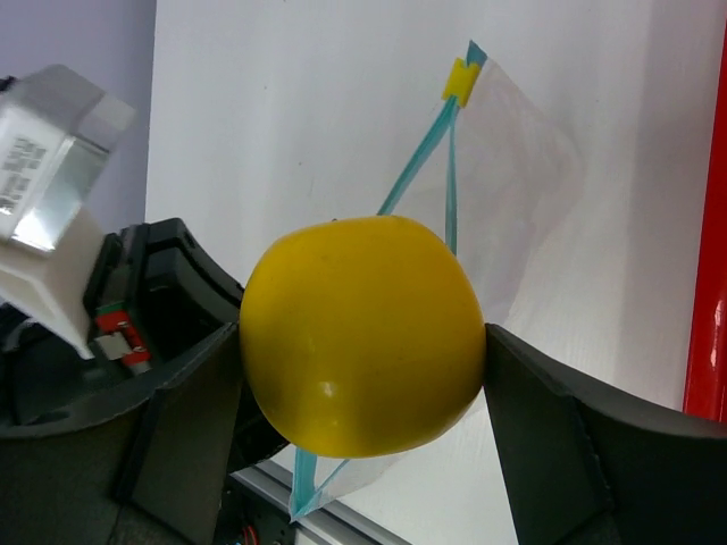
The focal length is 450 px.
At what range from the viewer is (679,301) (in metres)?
0.282

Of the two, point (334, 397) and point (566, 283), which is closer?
point (334, 397)

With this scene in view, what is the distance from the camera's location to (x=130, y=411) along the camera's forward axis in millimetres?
77

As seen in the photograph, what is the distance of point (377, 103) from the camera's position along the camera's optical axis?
410 millimetres

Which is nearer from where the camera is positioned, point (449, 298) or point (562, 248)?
point (449, 298)

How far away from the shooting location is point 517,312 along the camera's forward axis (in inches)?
13.50

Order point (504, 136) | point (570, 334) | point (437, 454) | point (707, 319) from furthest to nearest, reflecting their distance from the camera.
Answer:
point (437, 454), point (504, 136), point (570, 334), point (707, 319)

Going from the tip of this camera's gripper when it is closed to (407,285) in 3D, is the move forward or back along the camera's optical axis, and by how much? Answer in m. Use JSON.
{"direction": "back", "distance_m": 0.028}

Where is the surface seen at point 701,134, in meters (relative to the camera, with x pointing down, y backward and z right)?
(-0.088, -0.272, 0.206)

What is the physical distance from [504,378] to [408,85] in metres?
0.331

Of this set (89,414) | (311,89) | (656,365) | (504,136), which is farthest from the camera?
(311,89)

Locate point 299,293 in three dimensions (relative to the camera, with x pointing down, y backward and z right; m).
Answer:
(0.004, -0.123, -0.019)

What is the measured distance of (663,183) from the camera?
28.4 cm

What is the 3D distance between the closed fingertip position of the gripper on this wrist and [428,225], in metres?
0.251

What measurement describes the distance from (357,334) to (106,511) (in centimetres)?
6.5

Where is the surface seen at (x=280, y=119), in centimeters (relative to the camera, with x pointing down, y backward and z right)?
(-17.2, -48.4, -9.6)

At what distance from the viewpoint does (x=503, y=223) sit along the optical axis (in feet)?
1.135

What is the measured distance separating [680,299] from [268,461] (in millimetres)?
445

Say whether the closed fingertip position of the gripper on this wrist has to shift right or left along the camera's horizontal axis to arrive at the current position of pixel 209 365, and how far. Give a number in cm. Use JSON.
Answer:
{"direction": "left", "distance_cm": 3.9}

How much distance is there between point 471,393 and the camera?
0.128 meters

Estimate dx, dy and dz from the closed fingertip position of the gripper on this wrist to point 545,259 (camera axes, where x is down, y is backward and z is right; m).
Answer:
(-0.033, -0.180, 0.133)

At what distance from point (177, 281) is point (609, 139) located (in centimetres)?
29.3

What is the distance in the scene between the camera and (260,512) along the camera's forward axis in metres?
0.520

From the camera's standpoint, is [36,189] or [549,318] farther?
[549,318]

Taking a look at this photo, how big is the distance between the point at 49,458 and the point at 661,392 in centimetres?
33.4

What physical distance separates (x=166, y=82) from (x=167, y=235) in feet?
1.826

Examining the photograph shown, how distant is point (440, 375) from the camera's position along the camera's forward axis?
11.9 cm
